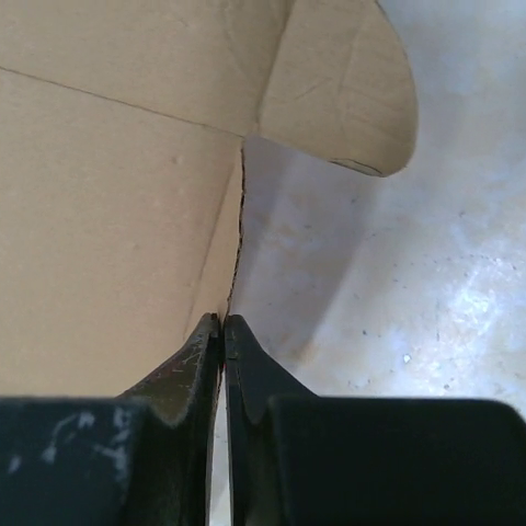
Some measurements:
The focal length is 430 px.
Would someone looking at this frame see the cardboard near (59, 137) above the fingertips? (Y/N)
Y
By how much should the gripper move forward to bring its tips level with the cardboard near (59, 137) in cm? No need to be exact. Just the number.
11
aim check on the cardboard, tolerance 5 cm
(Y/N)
N
